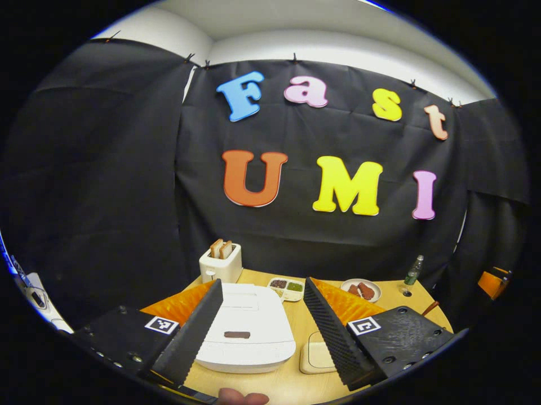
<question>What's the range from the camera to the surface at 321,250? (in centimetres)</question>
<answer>Measured from the camera, the surface at 321,250 is 80.3 cm away.</answer>
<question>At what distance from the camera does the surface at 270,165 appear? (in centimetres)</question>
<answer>The surface at 270,165 sits 81.0 cm from the camera.</answer>
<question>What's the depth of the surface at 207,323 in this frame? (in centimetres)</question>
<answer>In this image, the depth of the surface at 207,323 is roughly 9.1 cm.</answer>
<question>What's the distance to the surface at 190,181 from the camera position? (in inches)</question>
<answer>Along the camera's viewing axis, the surface at 190,181 is 32.2 in out.</answer>
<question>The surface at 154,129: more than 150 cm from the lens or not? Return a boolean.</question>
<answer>False</answer>
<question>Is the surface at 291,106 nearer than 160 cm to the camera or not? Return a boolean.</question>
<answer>True</answer>
